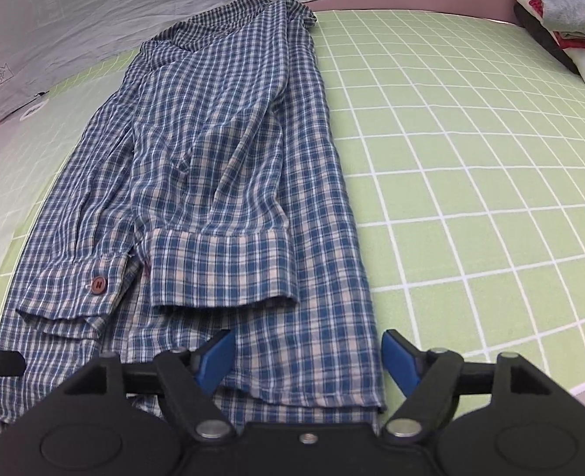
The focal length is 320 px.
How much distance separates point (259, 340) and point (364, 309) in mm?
56

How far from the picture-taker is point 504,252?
176mm

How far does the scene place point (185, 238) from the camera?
6.91 inches

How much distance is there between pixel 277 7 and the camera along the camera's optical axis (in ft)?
1.237

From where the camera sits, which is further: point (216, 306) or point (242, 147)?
point (242, 147)

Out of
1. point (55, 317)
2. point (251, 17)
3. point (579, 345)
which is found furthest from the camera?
point (251, 17)

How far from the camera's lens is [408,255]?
18.5 cm

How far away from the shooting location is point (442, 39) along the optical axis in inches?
15.77

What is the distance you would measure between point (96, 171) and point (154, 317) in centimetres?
15.1

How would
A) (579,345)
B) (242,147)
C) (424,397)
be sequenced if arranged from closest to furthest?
(424,397)
(579,345)
(242,147)

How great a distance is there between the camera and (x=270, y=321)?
163 mm

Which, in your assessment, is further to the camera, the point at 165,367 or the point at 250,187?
the point at 250,187

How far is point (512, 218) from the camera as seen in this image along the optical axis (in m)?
0.190

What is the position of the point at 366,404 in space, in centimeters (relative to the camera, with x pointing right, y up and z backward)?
(3.2, -7.4, -12.8)

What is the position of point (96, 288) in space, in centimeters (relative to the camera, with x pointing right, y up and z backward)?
(-12.3, -3.0, -17.5)

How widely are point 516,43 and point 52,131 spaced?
811 mm

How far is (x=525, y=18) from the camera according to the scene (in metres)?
0.440

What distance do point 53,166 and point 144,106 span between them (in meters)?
0.173

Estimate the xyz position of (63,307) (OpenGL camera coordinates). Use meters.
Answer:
(-0.155, -0.044, -0.174)

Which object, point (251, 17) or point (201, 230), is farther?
point (251, 17)

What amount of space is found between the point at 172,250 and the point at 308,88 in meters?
0.208

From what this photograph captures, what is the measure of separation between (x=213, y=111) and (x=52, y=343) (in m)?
0.217

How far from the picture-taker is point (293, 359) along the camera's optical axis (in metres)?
0.150
